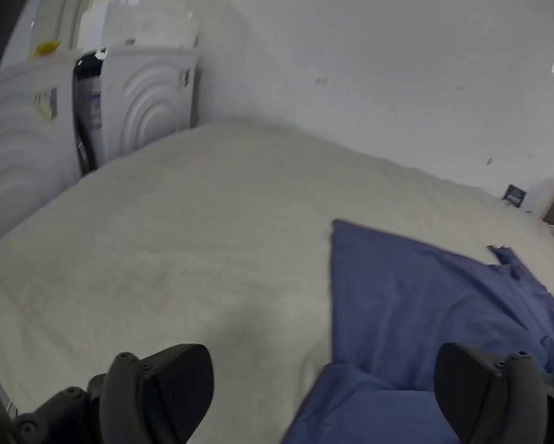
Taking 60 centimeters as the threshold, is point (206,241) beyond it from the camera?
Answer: no
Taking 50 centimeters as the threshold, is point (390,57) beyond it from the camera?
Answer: yes
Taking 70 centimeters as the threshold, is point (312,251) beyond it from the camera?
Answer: no
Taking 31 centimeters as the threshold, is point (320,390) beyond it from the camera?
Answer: no
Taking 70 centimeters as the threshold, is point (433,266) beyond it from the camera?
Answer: no
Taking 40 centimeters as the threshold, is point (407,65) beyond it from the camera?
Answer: yes
